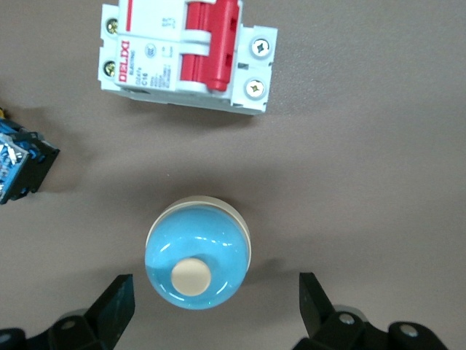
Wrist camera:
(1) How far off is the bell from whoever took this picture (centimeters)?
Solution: 14.2 cm
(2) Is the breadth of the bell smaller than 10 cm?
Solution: yes
